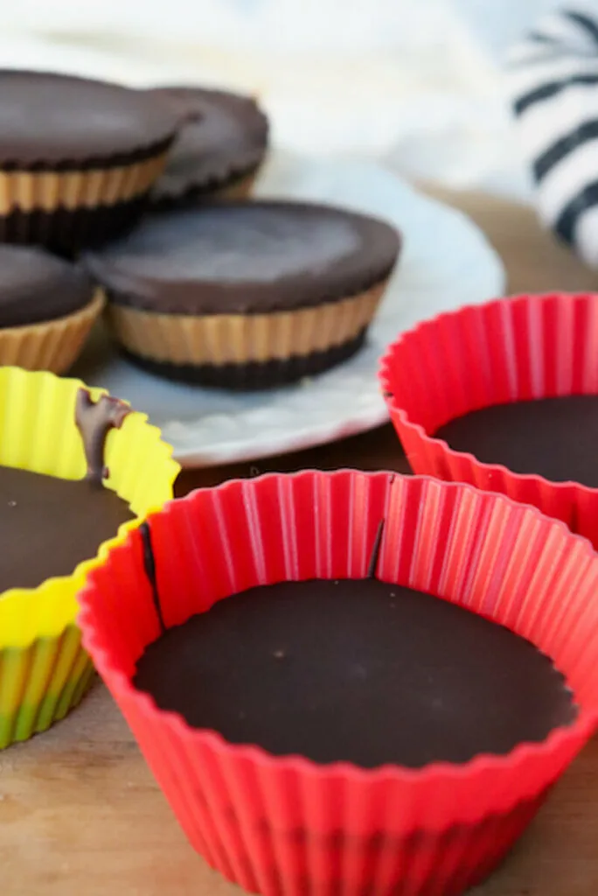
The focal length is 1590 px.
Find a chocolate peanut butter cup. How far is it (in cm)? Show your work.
Position in the image: (246, 290)
Endpoints: (111, 301), (387, 276)
Span in the image = sqrt((387 - 111)**2 + (301 - 276)**2) = 277 px
True span ~ 5.3 cm
Depth = focal length * true span / span in the image = 1590 * 5.3 / 277 = 30.4 cm
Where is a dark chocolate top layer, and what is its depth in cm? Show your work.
Position in the image: (357, 675)
Endpoints: (142, 658), (571, 697)
Span in the image = sqrt((571 - 142)**2 + (697 - 658)**2) = 431 px
True span ~ 6.0 cm
Depth = focal length * true span / span in the image = 1590 * 6.0 / 431 = 22.1 cm
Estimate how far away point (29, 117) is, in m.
0.306
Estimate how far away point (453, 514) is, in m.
0.237
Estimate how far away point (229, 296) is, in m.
0.290
